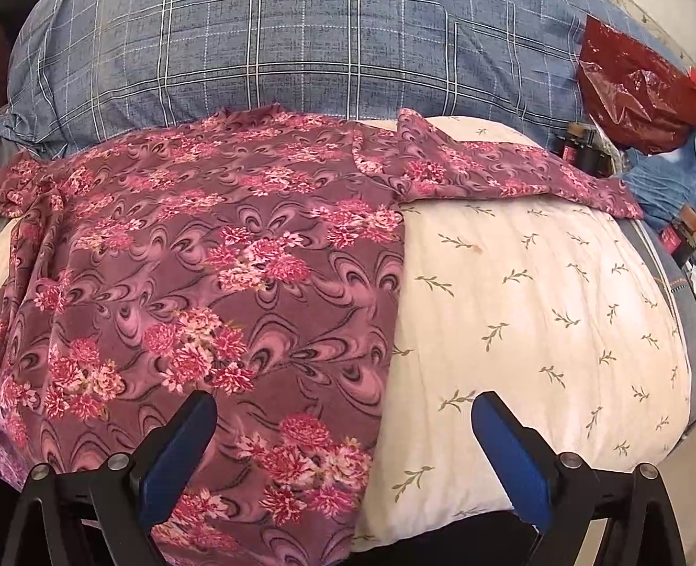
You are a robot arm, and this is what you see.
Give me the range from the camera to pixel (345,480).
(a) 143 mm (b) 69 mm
(a) 143 mm
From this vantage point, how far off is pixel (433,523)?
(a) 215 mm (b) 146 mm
(b) 146 mm
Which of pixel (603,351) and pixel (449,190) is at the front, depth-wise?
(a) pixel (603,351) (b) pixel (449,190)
(a) pixel (603,351)
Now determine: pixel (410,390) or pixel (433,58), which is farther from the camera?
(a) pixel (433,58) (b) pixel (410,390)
(a) pixel (433,58)
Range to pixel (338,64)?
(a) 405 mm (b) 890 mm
(a) 405 mm
